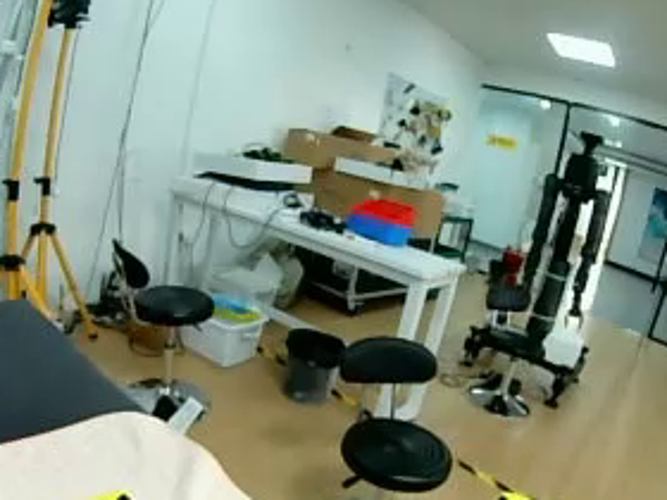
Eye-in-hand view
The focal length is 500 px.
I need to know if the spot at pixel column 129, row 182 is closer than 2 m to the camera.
No
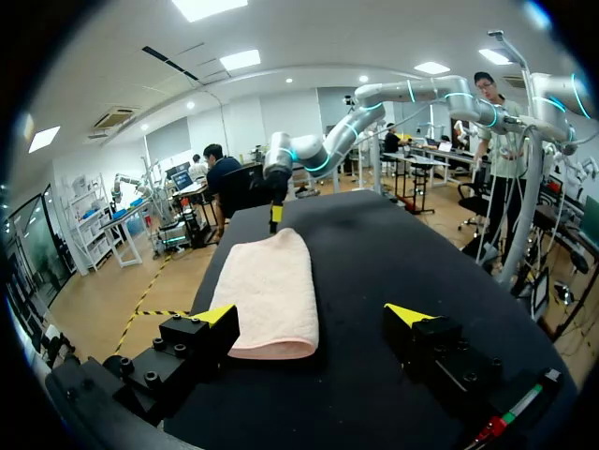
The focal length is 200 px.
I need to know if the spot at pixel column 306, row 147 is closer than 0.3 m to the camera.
No
